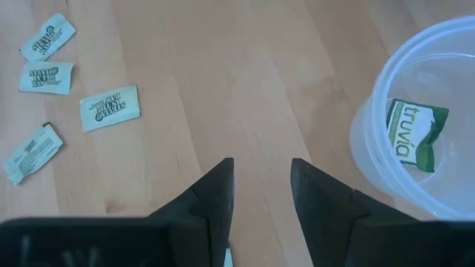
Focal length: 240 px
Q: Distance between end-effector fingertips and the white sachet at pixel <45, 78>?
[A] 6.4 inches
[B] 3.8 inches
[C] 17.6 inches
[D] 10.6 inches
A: [D]
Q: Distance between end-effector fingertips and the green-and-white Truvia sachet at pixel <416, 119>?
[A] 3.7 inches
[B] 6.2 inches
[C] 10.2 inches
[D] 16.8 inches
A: [B]
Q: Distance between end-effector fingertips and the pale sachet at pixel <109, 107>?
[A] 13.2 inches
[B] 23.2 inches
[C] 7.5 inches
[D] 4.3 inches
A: [C]
